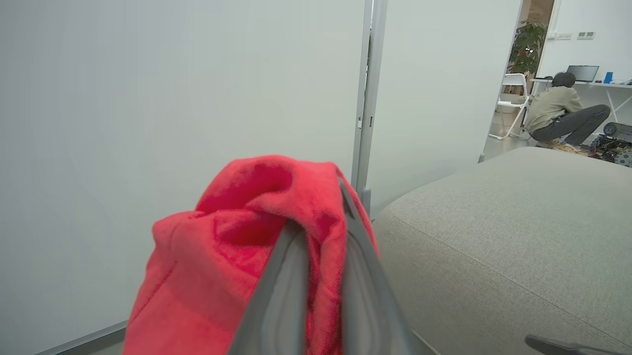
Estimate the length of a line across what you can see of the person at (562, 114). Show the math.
Actual size ≈ 53.1 cm
Opposite edges: (538, 141), (579, 98)
Apparent size = √((579 - 538)² + (141 - 98)²) = 59 px
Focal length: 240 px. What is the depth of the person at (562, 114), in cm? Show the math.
Depth = focal length · actual size / apparent size = 240 · 53.1 / 59 = 216.0 cm
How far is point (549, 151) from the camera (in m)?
0.933
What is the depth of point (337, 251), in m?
0.072
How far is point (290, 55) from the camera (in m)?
0.570
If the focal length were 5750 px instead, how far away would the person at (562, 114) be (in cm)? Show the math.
Depth = focal length · actual size / apparent size = 5750 · 53.1 / 59 = 5175.0 cm
